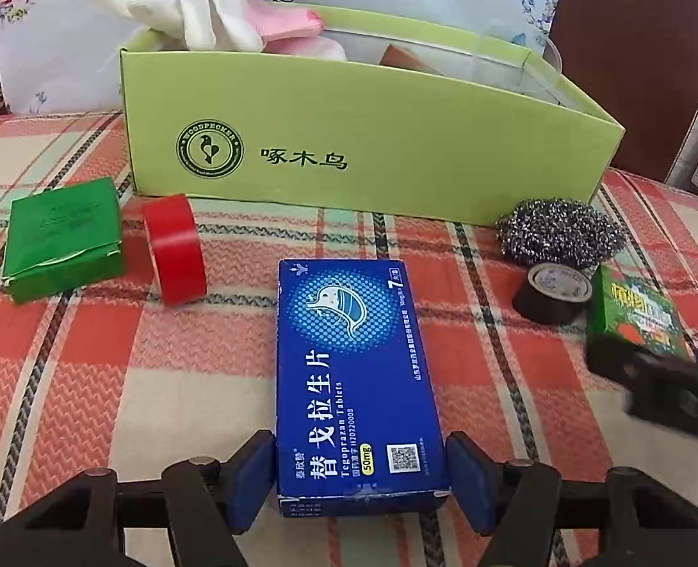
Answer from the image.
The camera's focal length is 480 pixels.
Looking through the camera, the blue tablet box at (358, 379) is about 6.3 in away.
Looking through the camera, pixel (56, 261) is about 7.3 in away.
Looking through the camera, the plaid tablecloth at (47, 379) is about 6.4 in away.
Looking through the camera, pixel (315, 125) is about 9.2 in away.
